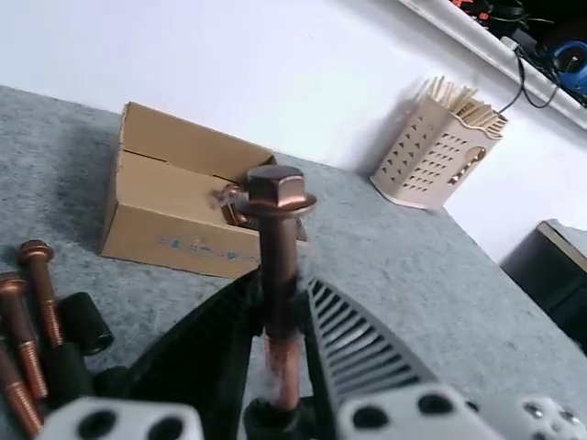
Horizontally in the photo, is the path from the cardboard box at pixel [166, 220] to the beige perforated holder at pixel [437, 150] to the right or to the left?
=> Right.
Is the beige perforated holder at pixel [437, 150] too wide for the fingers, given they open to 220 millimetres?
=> No.
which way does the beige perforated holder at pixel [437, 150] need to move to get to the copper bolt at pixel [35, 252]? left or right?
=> Left.
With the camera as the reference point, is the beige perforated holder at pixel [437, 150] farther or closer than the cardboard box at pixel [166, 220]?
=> Farther.
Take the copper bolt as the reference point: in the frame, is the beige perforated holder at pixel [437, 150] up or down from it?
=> Up.
